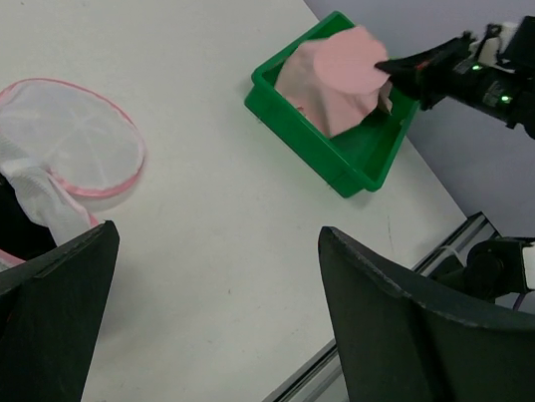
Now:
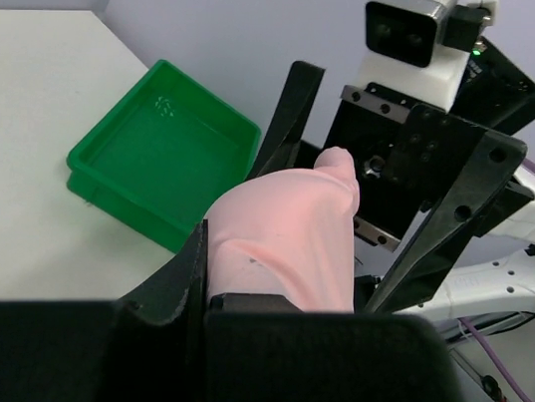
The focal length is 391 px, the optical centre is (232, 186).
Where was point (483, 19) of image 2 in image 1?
moved
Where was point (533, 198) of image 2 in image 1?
out of view
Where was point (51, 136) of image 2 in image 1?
[235, 61]
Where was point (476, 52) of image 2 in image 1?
out of view
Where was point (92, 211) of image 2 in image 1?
[261, 128]
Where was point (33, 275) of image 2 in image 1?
[213, 162]
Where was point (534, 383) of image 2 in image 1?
out of view
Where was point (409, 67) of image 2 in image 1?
out of view
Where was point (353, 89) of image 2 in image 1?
moved
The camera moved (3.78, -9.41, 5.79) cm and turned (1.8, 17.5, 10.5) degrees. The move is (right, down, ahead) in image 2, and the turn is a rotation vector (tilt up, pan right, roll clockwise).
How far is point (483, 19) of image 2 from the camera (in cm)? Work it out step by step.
In image 1: it moved, so can't triangulate
Depth by eye ≈ 19.8 cm
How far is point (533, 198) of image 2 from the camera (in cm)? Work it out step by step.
In image 1: out of view, so can't triangulate
Depth by eye ≈ 31.1 cm
